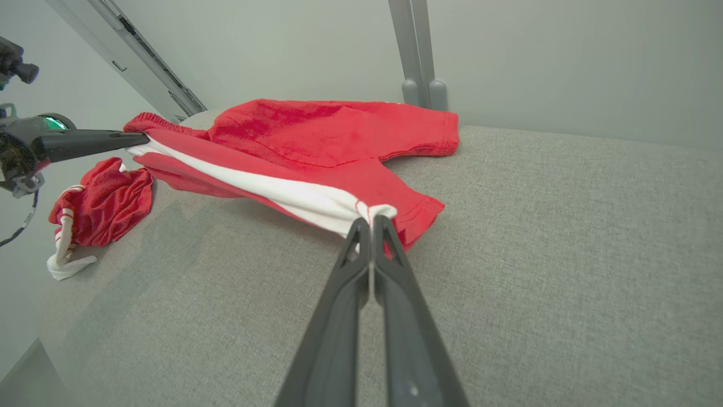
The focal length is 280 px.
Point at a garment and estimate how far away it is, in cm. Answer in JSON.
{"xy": [101, 207], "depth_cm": 40.3}
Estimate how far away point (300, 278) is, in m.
0.279
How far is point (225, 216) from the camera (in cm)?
36.8
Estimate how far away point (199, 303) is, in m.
0.304
